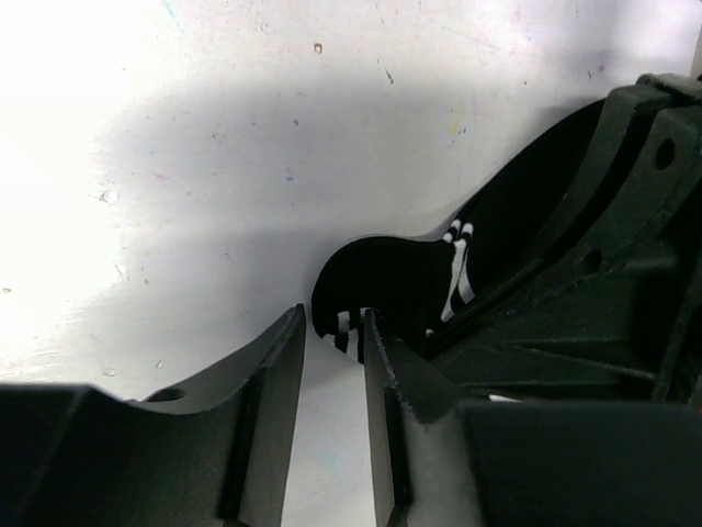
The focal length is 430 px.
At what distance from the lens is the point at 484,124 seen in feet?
0.529

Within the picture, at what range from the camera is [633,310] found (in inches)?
5.24

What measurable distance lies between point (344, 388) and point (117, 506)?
0.136 metres

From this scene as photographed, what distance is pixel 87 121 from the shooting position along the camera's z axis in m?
0.112

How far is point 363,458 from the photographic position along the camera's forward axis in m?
0.186

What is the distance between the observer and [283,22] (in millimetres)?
124

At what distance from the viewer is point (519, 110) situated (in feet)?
0.543

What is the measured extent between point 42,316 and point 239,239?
0.195 feet

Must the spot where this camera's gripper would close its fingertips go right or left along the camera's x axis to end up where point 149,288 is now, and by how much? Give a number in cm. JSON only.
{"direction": "left", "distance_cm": 5.5}

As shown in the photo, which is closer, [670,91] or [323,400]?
[670,91]

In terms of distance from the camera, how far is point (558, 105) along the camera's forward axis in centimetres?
17.3

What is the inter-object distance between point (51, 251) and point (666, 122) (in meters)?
0.165

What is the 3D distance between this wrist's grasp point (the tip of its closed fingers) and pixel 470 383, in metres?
0.059

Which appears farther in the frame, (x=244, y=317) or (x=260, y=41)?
(x=244, y=317)

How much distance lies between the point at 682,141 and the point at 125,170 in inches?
5.60

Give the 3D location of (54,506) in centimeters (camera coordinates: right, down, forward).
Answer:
(-2.2, 1.8, 3.1)

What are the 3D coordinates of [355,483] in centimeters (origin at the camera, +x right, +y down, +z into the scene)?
(0.3, 9.6, 18.9)

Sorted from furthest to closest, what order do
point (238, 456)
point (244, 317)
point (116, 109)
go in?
1. point (244, 317)
2. point (116, 109)
3. point (238, 456)

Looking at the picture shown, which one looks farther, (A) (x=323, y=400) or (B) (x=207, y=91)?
(A) (x=323, y=400)

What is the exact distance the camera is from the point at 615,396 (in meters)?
0.148

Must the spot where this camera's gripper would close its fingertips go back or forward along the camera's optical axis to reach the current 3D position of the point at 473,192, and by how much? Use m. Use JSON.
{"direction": "forward", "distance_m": 0.019}

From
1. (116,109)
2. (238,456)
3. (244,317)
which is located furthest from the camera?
(244,317)

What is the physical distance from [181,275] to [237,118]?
51 mm

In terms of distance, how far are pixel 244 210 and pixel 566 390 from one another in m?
0.129

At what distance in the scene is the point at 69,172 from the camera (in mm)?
113

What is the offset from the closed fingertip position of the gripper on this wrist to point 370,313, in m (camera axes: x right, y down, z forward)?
(0.013, -0.002, -0.010)

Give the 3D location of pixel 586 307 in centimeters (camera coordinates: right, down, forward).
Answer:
(7.5, 1.3, 13.5)
